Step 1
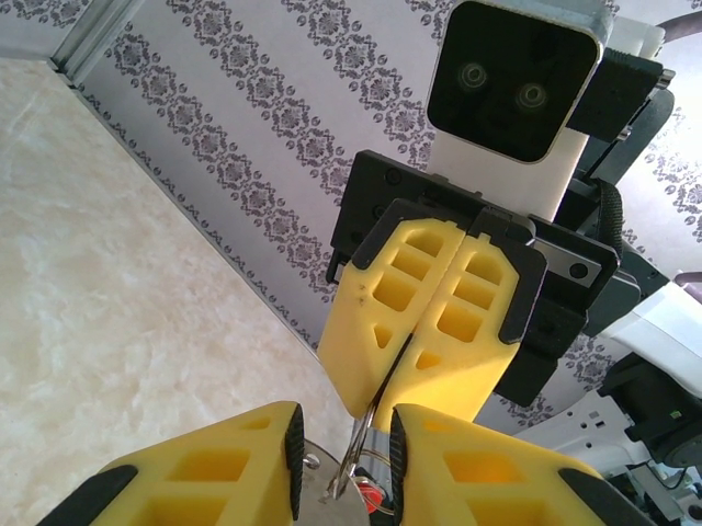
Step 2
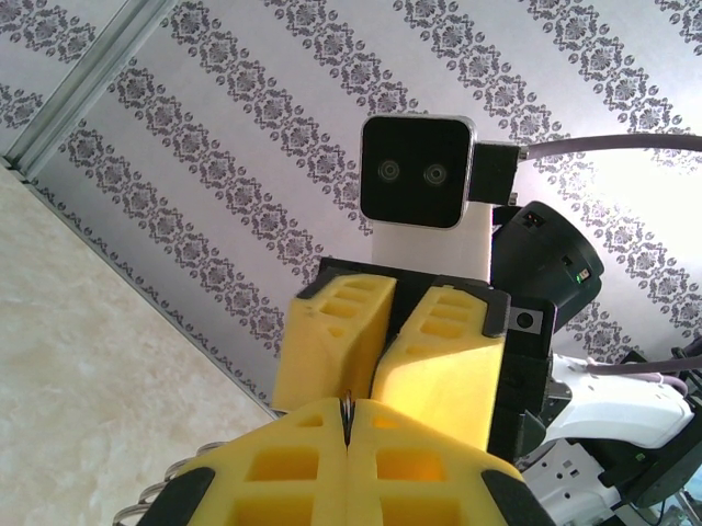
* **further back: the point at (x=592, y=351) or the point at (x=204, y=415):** The point at (x=592, y=351).
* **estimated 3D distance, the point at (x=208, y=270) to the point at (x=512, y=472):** 72.5 centimeters.
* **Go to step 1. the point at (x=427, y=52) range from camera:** 61.7 centimeters.
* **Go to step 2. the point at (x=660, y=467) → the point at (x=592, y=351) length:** 38.7 centimeters.
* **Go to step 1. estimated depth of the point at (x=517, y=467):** 6.7 centimeters.
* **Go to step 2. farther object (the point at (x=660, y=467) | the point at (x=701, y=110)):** The point at (x=701, y=110).
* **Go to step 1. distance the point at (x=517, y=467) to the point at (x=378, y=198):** 11.7 centimeters.
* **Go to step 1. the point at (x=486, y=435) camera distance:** 7.4 centimeters.
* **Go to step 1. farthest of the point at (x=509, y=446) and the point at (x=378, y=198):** The point at (x=378, y=198).
